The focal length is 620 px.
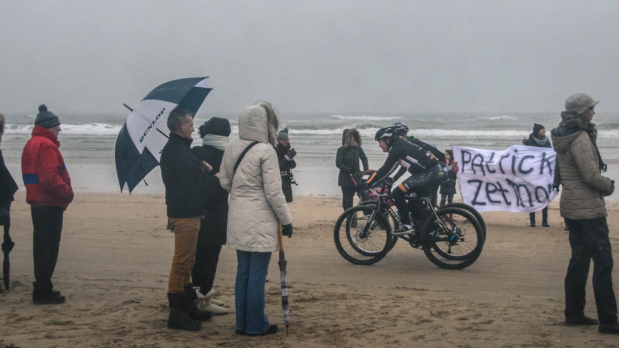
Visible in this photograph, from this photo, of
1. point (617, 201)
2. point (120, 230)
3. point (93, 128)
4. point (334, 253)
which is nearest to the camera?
point (334, 253)

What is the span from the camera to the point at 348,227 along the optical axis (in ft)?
26.6

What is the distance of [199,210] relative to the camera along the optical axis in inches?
197

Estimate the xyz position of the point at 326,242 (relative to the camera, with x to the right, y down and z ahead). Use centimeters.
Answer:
(26, 107, 961)

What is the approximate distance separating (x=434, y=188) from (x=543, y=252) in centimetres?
208

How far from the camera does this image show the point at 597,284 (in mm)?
4796

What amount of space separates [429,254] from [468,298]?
1.63 metres

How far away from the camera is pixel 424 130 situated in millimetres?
52055

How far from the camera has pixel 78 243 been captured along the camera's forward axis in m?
9.40

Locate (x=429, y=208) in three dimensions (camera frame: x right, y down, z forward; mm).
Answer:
(1488, 428, 7701)

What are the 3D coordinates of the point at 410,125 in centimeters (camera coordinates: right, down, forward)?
(939, -454, 5810)

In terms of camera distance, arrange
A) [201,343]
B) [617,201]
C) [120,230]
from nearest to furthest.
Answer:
[201,343] → [120,230] → [617,201]

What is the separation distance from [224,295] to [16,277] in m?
2.54

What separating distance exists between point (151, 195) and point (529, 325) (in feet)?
40.5

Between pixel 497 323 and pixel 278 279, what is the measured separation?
269 centimetres

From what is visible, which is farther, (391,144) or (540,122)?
(540,122)

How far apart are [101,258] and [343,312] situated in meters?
4.10

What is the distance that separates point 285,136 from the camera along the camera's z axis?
1019 cm

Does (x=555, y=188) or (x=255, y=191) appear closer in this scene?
(x=255, y=191)

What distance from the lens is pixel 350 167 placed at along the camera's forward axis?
11.0 m

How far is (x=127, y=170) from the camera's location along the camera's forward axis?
519 cm

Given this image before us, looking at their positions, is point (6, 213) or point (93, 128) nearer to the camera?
point (6, 213)

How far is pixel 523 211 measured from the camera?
1052 cm
